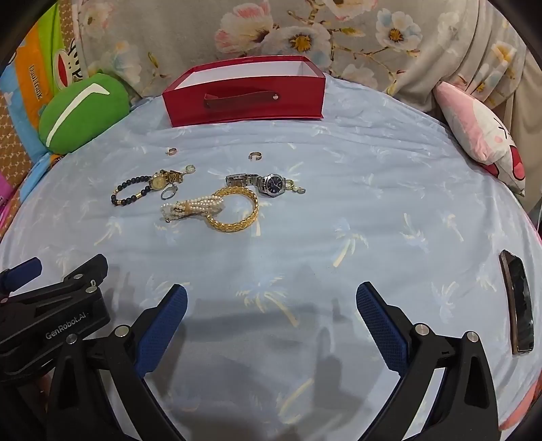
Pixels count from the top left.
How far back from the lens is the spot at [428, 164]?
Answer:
30.6 centimeters
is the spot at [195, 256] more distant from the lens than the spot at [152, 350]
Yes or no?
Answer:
yes
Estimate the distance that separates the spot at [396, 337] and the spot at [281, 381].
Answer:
8.8 centimeters
